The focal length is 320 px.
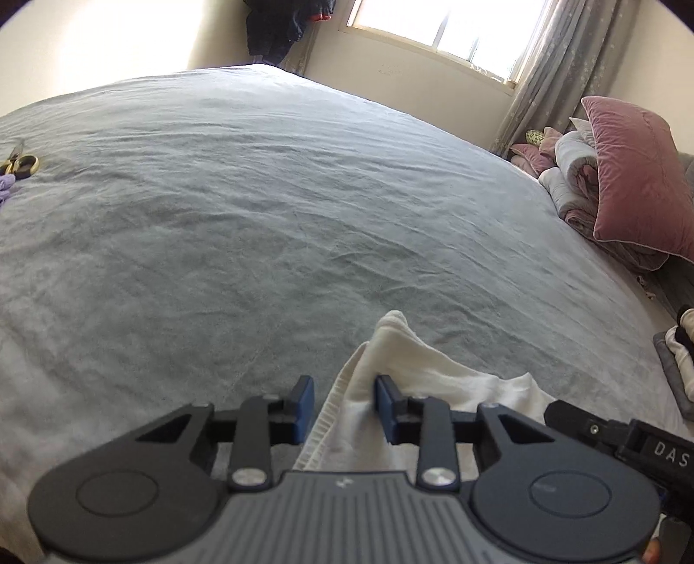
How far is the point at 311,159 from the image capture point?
45.8 cm

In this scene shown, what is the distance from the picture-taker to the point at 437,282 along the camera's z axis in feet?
1.022

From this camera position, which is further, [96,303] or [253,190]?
[253,190]

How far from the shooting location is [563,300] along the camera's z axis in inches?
15.75

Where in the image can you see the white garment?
(417, 382)

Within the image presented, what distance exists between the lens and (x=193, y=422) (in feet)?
0.261

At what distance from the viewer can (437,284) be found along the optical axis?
30.8cm

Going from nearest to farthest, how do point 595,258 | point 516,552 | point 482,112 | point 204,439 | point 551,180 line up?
point 516,552
point 204,439
point 595,258
point 551,180
point 482,112

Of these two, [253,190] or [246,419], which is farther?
[253,190]

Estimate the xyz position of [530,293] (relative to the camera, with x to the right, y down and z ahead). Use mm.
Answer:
(241, -15, 372)

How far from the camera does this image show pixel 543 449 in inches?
2.43

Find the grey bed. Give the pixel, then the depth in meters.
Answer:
(260, 217), 0.297 meters

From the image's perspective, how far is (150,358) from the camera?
0.161 m

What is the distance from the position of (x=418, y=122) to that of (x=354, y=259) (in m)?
1.227

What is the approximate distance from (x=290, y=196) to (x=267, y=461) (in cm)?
32.4

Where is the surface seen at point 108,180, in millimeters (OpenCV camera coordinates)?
(-264, -140, 272)

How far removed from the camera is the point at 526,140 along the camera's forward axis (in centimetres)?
188.1

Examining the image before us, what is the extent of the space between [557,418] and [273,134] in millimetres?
560

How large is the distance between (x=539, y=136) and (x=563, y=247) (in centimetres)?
162.9
